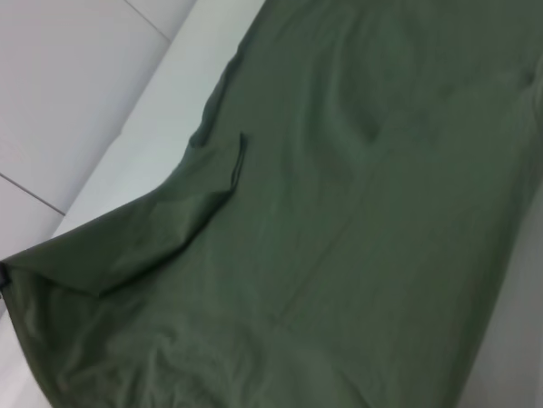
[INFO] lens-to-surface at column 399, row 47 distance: 43.4 cm
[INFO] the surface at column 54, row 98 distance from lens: 90.8 cm
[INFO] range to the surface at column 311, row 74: 52.1 cm
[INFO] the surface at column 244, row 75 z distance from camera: 65.4 cm
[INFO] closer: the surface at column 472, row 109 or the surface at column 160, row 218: The surface at column 472, row 109
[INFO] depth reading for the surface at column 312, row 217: 38.9 cm
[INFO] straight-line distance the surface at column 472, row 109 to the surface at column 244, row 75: 36.5 cm
